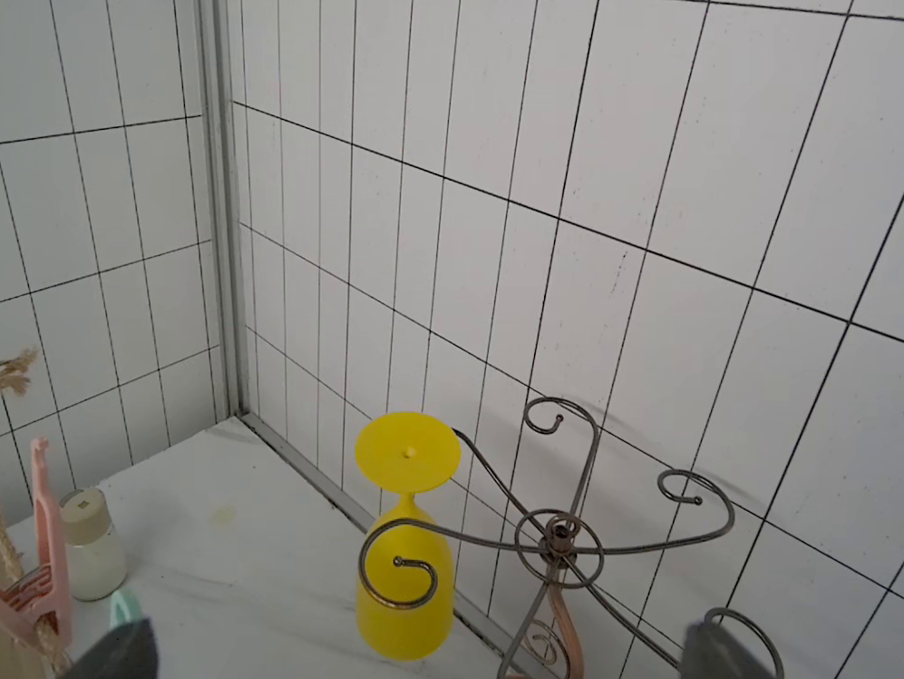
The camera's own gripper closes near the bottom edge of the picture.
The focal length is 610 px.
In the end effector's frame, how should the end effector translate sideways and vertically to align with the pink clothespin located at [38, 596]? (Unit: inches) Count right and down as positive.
-5.2, 3.5

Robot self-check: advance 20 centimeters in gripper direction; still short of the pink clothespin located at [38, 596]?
Nope.

